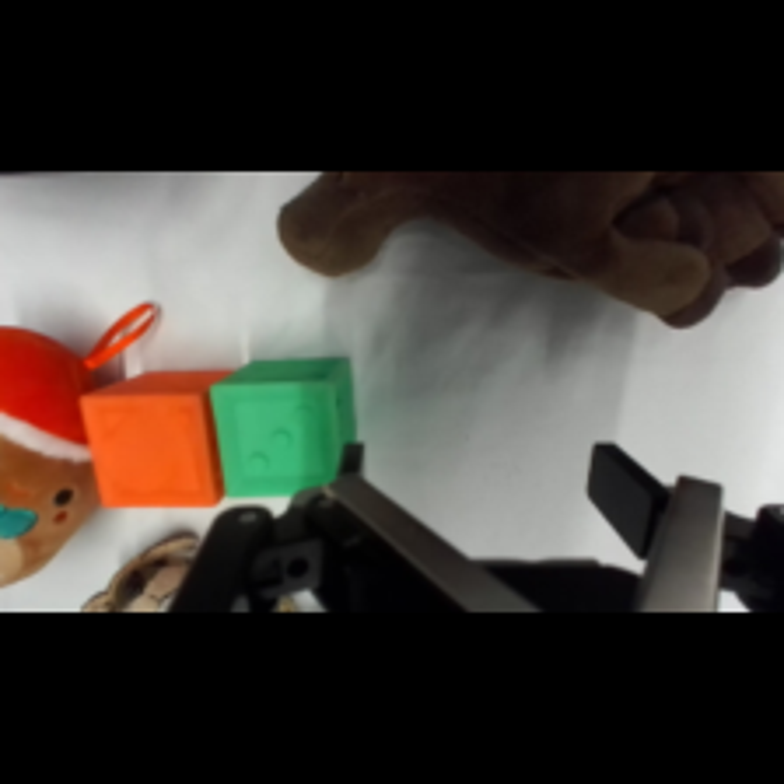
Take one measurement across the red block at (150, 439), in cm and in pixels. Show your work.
Actual size ≈ 5.5 cm
Opposite edges: (89, 439), (215, 439)
Size in pixels = 215 − 89 = 126 px
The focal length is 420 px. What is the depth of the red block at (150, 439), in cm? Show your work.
Depth = focal length × actual size ÷ size in pixels = 420 × 5.5 ÷ 126 = 18.3 cm
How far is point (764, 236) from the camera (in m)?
0.184
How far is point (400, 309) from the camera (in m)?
0.218
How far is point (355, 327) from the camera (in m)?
0.221
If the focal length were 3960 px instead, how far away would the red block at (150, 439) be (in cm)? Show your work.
Depth = focal length × actual size ÷ size in pixels = 3960 × 5.5 ÷ 126 = 172.9 cm
